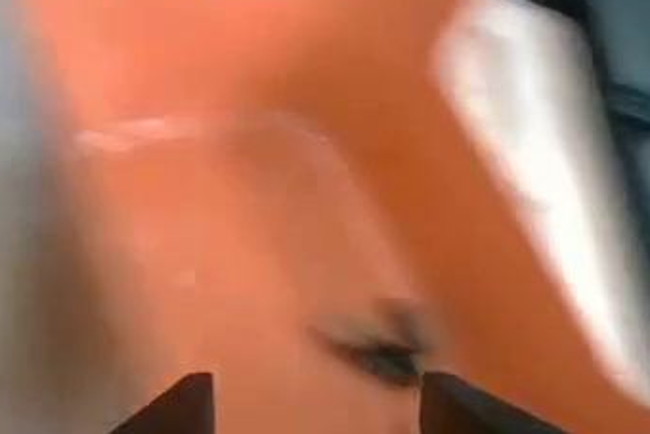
[request] Check whether the orange bin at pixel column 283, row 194 sits less than 0.16 m away from the jaw tips. Return a boolean.
[reply] false
